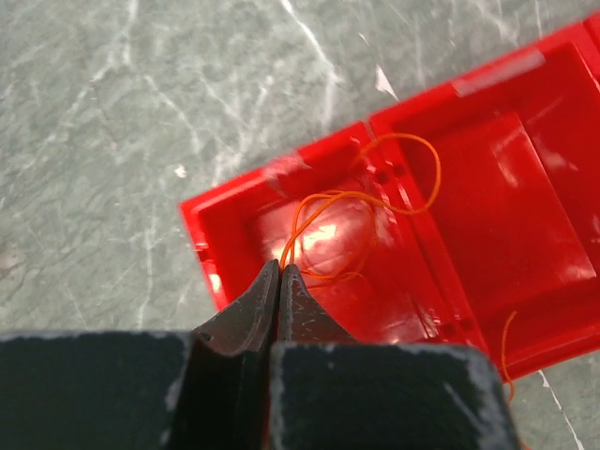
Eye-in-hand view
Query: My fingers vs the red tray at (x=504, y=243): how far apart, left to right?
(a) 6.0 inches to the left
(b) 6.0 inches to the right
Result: b
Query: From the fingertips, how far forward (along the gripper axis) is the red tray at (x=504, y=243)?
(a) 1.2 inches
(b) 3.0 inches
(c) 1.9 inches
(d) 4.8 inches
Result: b
